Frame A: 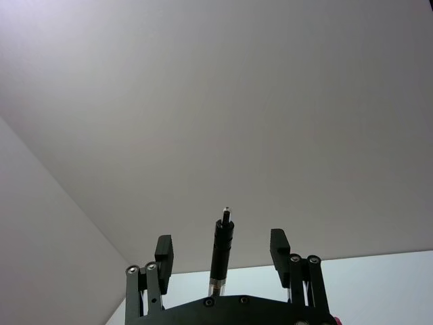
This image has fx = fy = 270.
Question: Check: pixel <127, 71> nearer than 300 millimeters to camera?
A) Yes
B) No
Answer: B

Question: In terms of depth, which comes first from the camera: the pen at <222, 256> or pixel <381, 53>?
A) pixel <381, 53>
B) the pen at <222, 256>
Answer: B

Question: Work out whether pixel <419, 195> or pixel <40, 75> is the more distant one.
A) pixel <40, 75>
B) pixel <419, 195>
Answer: A

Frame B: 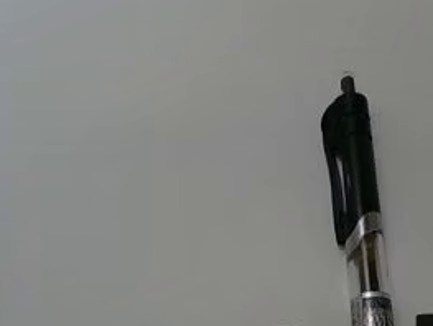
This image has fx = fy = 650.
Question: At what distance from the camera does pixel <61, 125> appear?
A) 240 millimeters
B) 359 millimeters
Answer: A

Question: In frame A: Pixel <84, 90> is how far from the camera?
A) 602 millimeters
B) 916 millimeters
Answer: A

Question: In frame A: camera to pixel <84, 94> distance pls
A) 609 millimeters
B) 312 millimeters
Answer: A

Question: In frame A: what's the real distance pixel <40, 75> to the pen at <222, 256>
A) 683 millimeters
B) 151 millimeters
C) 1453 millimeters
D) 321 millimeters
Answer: A

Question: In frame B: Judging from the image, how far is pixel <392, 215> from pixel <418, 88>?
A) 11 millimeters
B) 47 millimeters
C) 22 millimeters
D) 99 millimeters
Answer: B

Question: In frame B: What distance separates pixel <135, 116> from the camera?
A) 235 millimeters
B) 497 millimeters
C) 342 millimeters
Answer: A

